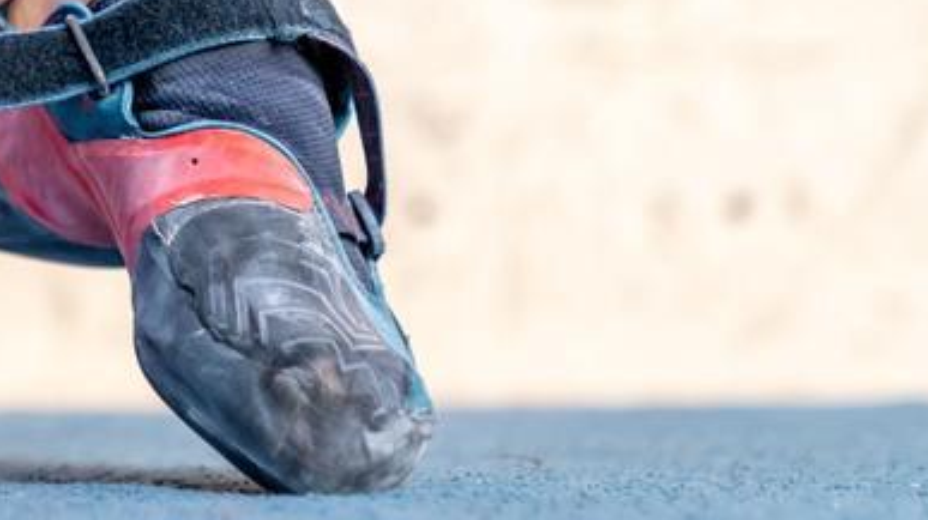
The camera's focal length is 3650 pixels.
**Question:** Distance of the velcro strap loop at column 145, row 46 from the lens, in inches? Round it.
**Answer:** 45 inches.

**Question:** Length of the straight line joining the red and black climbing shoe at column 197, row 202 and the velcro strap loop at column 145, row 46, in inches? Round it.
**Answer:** 2 inches.

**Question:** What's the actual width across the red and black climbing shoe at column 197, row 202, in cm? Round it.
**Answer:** 10 centimeters.

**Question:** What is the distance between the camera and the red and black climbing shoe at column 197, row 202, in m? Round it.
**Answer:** 1.13 meters.

